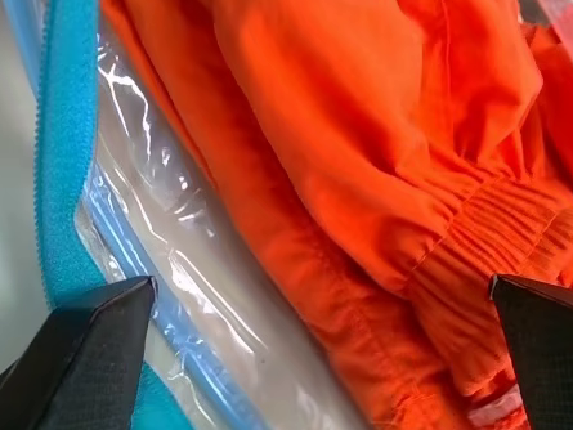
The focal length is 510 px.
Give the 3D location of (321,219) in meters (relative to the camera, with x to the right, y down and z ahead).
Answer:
(0.007, 0.001, 0.106)

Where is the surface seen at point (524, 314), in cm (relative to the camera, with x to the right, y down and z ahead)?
(4.2, 1.8, 8.9)

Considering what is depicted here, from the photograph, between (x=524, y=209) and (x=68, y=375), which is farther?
(x=524, y=209)

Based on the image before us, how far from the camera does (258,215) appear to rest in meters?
0.111

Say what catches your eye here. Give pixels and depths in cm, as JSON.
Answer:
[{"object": "orange cloth", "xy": [392, 134], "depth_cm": 10.4}]

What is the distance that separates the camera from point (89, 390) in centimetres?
6.6

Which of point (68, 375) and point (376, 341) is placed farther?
point (376, 341)

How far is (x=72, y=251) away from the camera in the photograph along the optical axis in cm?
8.8

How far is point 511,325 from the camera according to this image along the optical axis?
0.092 metres

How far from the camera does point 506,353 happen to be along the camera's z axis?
10.2cm

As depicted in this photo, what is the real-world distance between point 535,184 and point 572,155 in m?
0.045

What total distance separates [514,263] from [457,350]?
0.022m

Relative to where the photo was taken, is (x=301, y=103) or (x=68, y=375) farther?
(x=301, y=103)

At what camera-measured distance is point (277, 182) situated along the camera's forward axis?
11.2cm

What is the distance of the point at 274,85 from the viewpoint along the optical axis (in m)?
0.100

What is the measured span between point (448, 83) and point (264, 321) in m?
0.075

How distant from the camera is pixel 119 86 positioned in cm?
10.9

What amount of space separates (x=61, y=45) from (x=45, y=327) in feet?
0.141
